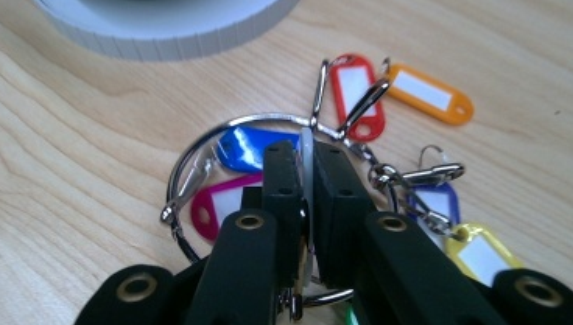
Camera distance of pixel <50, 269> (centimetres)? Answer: About 12.7 centimetres from the camera.
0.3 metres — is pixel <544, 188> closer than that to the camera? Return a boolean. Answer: true
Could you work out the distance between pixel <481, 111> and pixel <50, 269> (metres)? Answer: Roughly 0.204 metres.
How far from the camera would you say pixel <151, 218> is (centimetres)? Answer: Maybe 13.8 centimetres.
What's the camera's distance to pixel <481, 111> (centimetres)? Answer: Pixel <481, 111> sits about 17.0 centimetres away.
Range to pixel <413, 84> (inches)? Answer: About 6.6 inches.
